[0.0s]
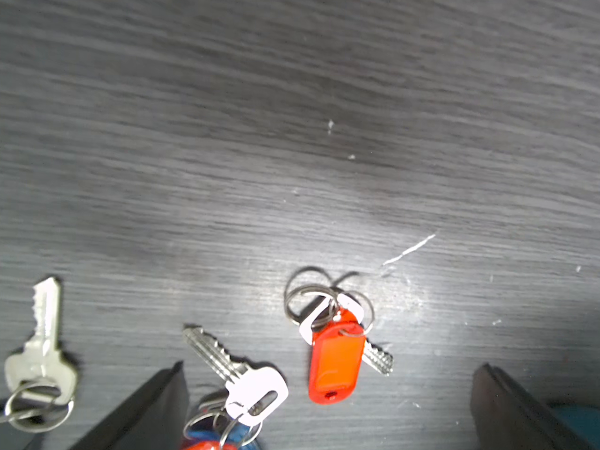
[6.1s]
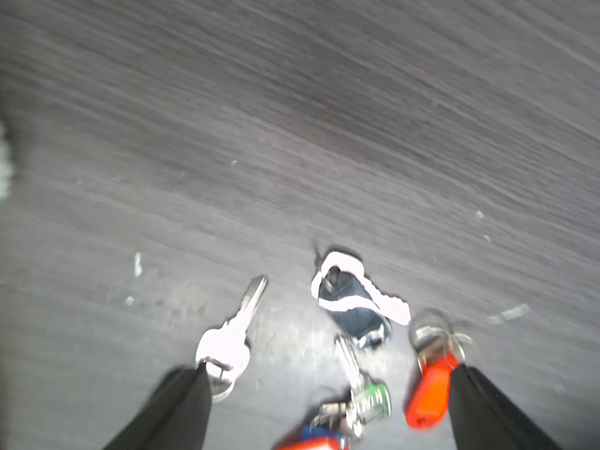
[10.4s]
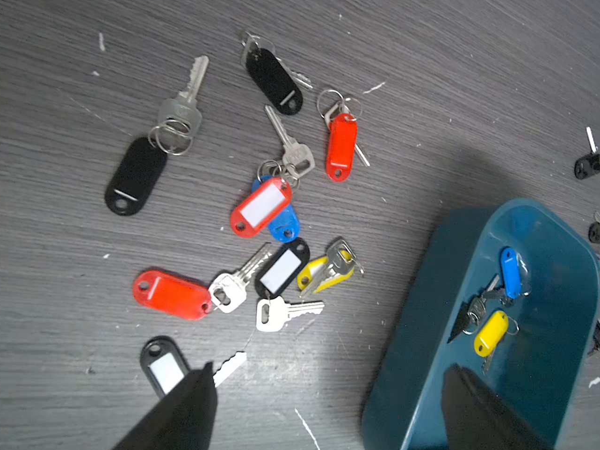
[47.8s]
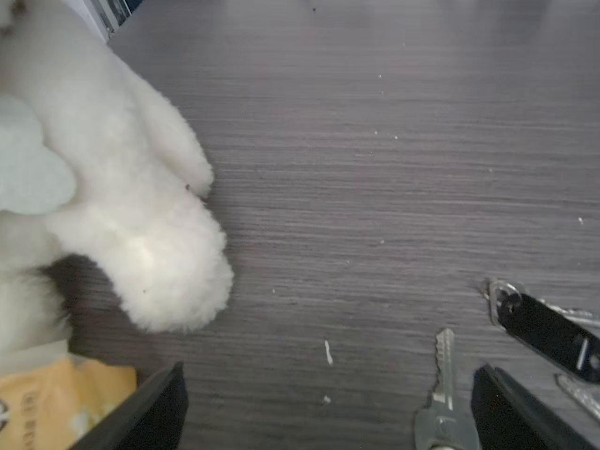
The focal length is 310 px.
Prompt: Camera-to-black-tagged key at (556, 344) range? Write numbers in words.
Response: Fourteen centimetres.

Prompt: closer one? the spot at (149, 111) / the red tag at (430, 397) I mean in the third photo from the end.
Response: The spot at (149, 111).

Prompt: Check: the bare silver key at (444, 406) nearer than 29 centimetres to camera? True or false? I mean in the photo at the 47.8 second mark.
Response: True.

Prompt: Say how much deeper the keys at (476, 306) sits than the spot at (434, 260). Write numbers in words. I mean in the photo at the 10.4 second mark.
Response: Four centimetres.

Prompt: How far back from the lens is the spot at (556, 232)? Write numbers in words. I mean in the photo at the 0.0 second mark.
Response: Twelve centimetres.

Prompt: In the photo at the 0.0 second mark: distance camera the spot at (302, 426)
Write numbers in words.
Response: Sixteen centimetres.

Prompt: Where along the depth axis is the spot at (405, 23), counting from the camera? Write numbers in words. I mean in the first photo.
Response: Nine centimetres.

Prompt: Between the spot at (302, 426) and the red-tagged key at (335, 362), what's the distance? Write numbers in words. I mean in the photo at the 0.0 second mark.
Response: Five centimetres.

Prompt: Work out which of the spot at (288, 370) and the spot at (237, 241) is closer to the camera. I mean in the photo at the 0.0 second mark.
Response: The spot at (237, 241).

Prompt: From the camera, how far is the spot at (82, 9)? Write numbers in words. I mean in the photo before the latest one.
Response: Nineteen centimetres.

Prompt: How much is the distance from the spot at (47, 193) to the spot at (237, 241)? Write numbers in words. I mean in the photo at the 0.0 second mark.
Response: Six centimetres.

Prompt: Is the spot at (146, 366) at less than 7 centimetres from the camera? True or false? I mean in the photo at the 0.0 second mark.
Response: False.

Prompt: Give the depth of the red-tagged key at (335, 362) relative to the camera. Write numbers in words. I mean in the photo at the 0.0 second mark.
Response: Thirteen centimetres.

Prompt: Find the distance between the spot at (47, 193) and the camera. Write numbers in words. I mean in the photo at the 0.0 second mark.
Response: Ten centimetres.

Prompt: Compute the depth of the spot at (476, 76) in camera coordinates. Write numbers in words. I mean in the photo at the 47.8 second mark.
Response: Twenty-six centimetres.

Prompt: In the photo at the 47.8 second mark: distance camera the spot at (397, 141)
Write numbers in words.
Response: Twenty-two centimetres.

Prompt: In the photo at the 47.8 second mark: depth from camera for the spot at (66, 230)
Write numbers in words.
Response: Thirteen centimetres.

